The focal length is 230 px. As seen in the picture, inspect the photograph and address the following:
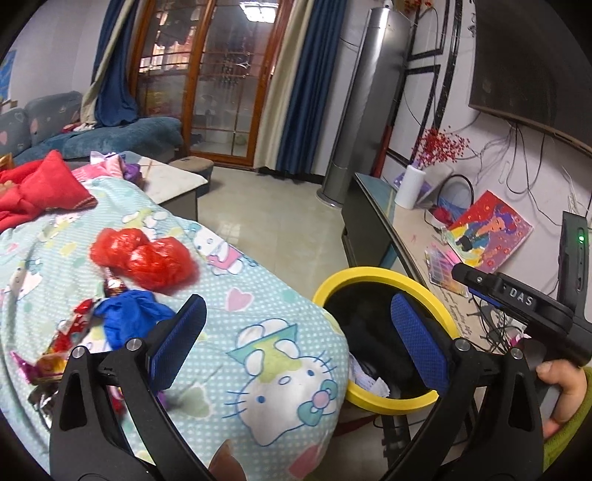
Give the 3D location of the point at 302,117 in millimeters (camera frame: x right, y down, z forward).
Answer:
(59, -990, 1722)

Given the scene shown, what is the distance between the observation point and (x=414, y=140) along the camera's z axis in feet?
4.329

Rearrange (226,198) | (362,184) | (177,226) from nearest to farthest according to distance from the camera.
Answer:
(177,226) → (362,184) → (226,198)

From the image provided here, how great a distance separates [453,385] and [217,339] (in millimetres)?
190

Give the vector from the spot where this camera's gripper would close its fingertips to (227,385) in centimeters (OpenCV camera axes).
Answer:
(-5.6, 8.8, 2.1)

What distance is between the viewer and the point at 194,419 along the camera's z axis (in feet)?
0.387

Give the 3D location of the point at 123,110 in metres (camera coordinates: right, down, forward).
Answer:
(-1.748, -1.273, 1.550)

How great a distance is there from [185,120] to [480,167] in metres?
2.501

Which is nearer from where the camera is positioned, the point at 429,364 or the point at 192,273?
the point at 429,364

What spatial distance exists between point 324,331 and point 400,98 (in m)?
1.987

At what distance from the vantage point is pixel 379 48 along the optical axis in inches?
46.25

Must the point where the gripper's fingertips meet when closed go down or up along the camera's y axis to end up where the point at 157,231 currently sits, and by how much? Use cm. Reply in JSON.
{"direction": "up", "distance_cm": 4.2}

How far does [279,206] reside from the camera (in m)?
1.676

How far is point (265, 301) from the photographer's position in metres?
0.234

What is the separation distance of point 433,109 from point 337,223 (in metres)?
1.066

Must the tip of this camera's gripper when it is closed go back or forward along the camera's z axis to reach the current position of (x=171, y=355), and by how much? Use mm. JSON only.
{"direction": "back", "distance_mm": 62}

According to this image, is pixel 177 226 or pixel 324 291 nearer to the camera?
pixel 177 226

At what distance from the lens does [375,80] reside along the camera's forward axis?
1329mm

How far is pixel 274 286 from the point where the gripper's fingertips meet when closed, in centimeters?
12.5

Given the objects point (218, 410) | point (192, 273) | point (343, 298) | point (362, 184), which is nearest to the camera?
point (218, 410)

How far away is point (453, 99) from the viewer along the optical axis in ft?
2.888

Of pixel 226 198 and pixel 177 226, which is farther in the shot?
pixel 226 198

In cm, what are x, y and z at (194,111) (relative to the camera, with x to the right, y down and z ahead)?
(-109.1, -132.8, 200.9)

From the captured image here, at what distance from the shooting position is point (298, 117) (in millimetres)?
1753

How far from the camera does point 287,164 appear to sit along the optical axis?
1.993m

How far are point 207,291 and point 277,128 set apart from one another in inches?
72.96

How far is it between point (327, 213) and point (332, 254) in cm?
51.7
